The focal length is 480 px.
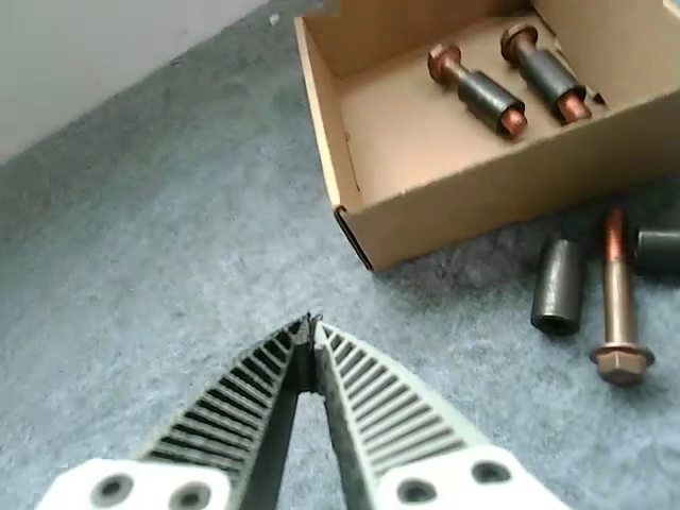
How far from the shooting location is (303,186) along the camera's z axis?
290mm

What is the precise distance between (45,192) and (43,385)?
18.0 centimetres

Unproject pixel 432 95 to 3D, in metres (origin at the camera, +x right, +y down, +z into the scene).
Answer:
(0.055, -0.095, 0.285)

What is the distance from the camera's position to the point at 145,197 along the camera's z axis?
0.342m

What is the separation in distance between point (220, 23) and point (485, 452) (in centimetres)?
43.1

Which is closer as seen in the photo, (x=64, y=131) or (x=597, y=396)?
(x=597, y=396)

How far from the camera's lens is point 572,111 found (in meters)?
0.231

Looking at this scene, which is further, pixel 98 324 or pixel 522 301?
pixel 98 324

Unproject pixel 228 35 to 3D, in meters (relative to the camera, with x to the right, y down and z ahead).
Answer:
(-0.095, -0.188, 0.412)

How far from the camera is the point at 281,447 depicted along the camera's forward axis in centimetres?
10.1

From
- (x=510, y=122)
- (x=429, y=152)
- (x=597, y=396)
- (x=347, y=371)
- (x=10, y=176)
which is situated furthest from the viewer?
(x=10, y=176)

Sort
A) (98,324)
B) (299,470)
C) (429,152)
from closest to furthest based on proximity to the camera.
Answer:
(299,470) → (429,152) → (98,324)

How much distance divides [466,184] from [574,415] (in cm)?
9.7

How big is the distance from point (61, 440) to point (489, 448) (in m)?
0.261

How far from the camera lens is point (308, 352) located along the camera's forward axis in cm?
12.0

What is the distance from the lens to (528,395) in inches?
7.37

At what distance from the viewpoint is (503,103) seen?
241 mm

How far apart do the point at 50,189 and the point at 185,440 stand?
38.3cm

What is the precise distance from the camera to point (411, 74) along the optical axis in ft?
0.987

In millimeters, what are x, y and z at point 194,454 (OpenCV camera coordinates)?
(-25, 35, 83)

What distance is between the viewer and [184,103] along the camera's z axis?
1.262 ft

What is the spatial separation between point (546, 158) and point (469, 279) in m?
0.062
